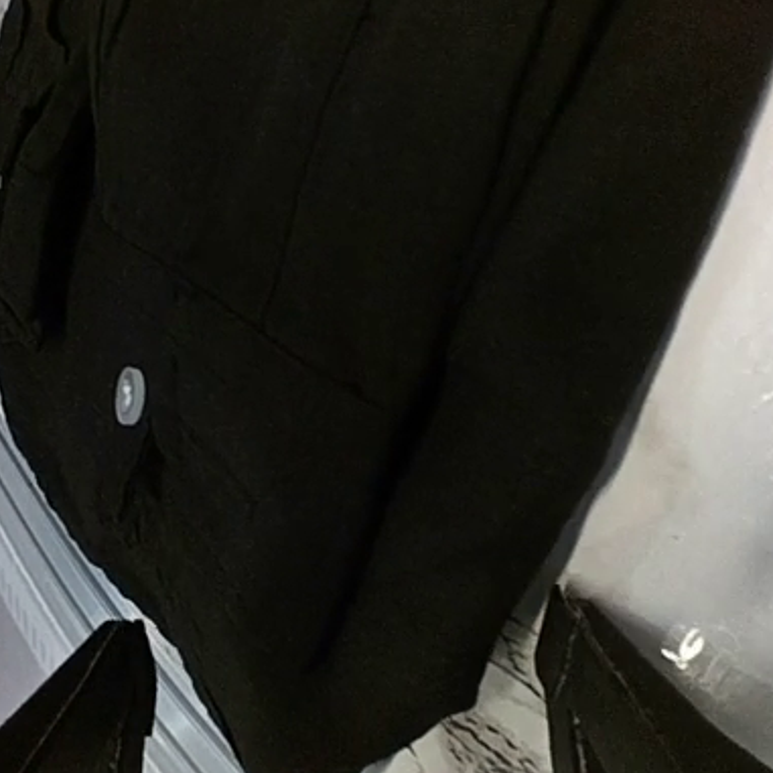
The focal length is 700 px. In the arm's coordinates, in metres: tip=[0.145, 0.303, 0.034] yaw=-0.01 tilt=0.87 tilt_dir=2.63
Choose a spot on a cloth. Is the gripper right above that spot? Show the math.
Cloth: at (368, 114)
Going straight down, the gripper lands at: (412, 620)
Offset right in the picture: about -0.011 m
Offset up in the picture: about 0.080 m
Picture right, in the arm's axes = (cos(yaw), sin(yaw)) = (cos(-0.01), sin(-0.01)) = (1.000, -0.010)
Picture up, in the arm's axes = (-sin(yaw), cos(yaw)) = (0.010, 1.000)
Move = offset right * picture right + offset up * picture up = -0.011 * (1.000, -0.010) + 0.080 * (0.010, 1.000) = (-0.010, 0.080) m
New position = tip + move = (0.145, 0.303) + (-0.010, 0.080) = (0.135, 0.383) m
Length of the move = sqrt((-0.010)^2 + 0.080^2) = 0.081 m
Lined up (within 0.02 m)? 0.081 >= 0.02, so no
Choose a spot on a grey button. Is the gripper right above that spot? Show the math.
Grey button: at (130, 394)
Going straight down, the gripper lands at: (412, 620)
Offset right in the picture: about -0.087 m
Offset up in the picture: about 0.025 m
Picture right, in the arm's axes = (cos(yaw), sin(yaw)) = (cos(-0.01), sin(-0.01)) = (1.000, -0.010)
Picture up, in the arm's axes = (-sin(yaw), cos(yaw)) = (0.010, 1.000)
Move = offset right * picture right + offset up * picture up = -0.087 * (1.000, -0.010) + 0.025 * (0.010, 1.000) = (-0.087, 0.026) m
New position = tip + move = (0.145, 0.303) + (-0.087, 0.026) = (0.058, 0.329) m
Length of the move = sqrt((-0.087)^2 + 0.026^2) = 0.091 m
Lined up (within 0.02 m)? 0.091 >= 0.02, so no
